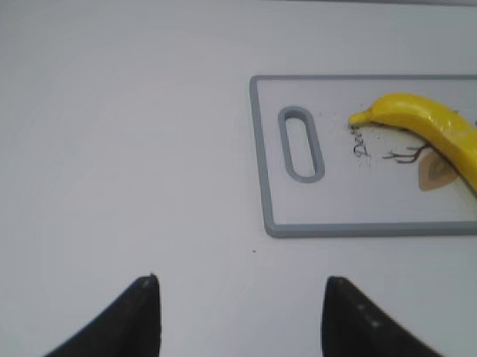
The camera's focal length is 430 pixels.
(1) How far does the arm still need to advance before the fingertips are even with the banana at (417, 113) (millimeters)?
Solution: 356 millimeters.
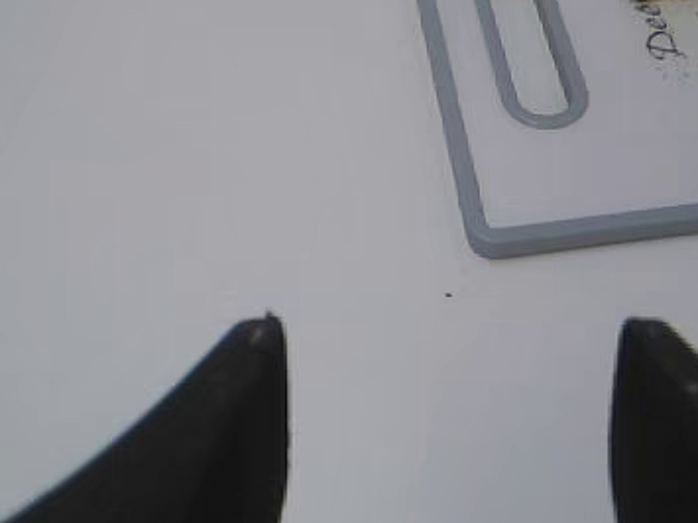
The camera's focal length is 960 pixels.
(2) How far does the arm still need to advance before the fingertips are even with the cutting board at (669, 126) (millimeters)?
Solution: 305 millimeters.
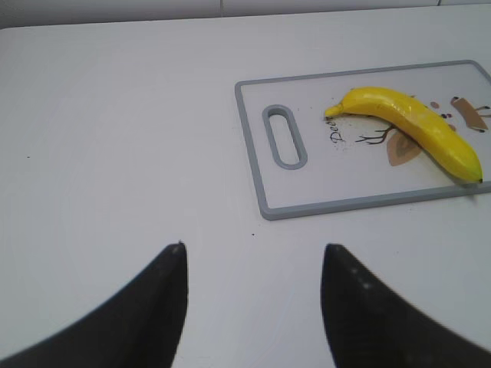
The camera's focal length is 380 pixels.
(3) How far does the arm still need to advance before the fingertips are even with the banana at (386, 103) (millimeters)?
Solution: 362 millimeters.
